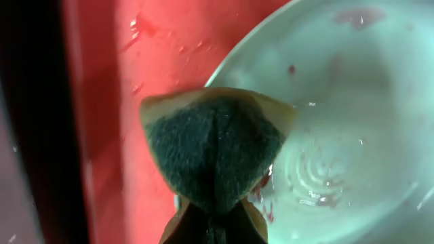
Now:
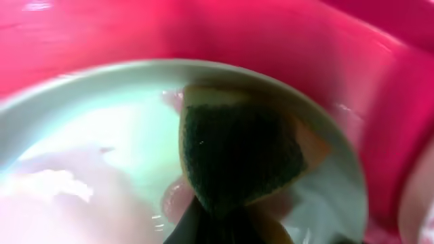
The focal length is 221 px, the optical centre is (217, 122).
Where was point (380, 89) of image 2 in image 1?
out of view
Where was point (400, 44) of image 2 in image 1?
out of view
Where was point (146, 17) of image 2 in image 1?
out of view
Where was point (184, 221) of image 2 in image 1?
on the gripper
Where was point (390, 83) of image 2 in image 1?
out of view
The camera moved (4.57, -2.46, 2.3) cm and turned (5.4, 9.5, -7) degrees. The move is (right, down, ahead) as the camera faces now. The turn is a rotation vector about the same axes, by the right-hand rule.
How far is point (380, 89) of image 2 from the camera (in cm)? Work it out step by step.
Match in image 1: out of view, so can't triangulate
Depth: about 11.2 cm
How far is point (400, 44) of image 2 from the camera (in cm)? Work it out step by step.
Match in image 1: out of view, so can't triangulate
Depth: about 10.6 cm
